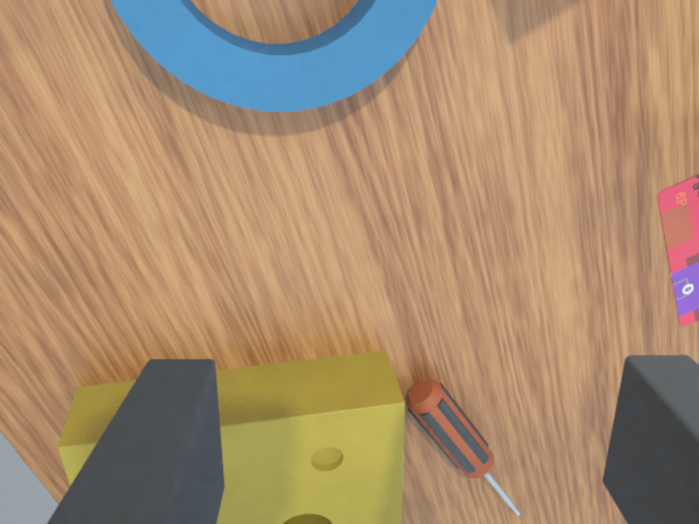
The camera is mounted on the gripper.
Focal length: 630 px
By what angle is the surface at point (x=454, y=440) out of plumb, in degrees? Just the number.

82

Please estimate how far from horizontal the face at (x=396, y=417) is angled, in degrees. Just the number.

0

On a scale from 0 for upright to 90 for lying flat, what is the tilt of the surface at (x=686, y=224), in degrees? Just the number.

90

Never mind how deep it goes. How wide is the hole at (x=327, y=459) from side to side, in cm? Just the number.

1.5

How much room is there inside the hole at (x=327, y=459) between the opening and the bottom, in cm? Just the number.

0.4

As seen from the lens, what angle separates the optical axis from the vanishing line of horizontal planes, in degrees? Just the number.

60

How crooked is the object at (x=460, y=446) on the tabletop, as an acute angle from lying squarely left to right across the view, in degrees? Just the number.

57

